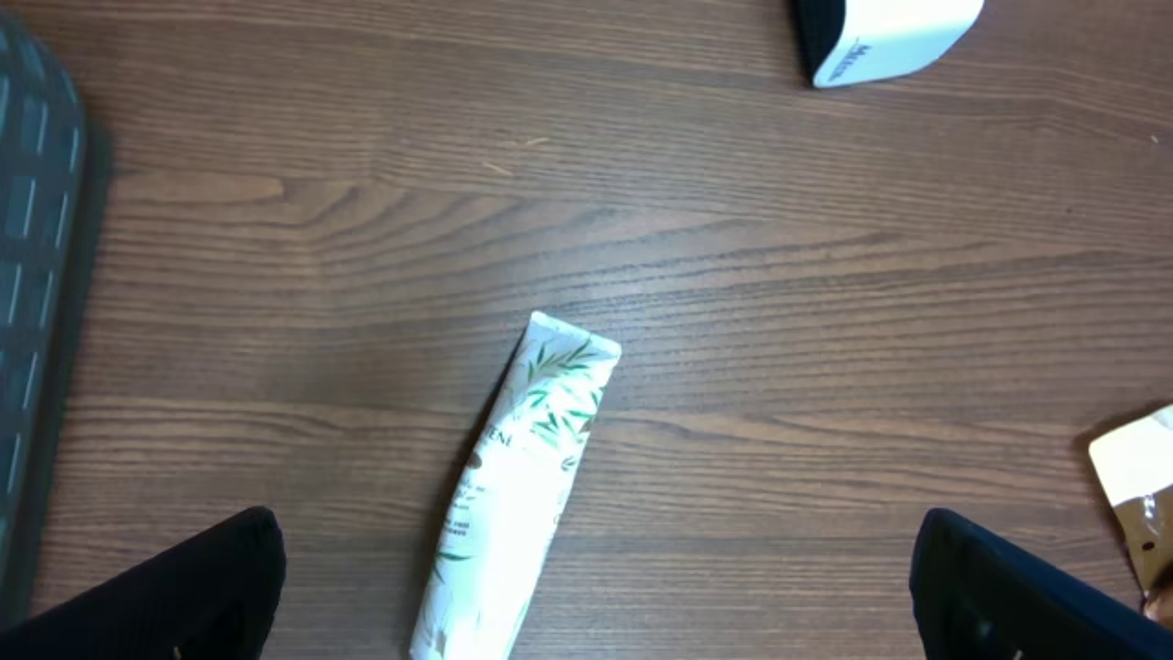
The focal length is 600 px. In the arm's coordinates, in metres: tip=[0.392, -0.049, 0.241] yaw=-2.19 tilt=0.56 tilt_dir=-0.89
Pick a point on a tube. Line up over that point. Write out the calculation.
Tube: at (515, 486)
Spot straight below the gripper: (519, 432)
Gap right in the image ≈ -0.002 m
Gap up in the image ≈ -0.027 m
Image right, in the arm's axes = (cos(yaw), sin(yaw)) = (cos(-2.19), sin(-2.19)) = (-0.580, -0.814)
Image up, in the arm's axes = (-sin(yaw), cos(yaw)) = (0.814, -0.580)
Move = gap right × image right + gap up × image up = -0.002 × (-0.580, -0.814) + (-0.027) × (0.814, -0.580) = (-0.021, 0.017) m
Target = tip + move = (0.392, -0.049) + (-0.021, 0.017) = (0.371, -0.032) m
Length of the move = √((-0.021)² + 0.017²) = 0.027 m
Lined up to begin with (within 0.02 m)? 0.027 ≥ 0.02, so no
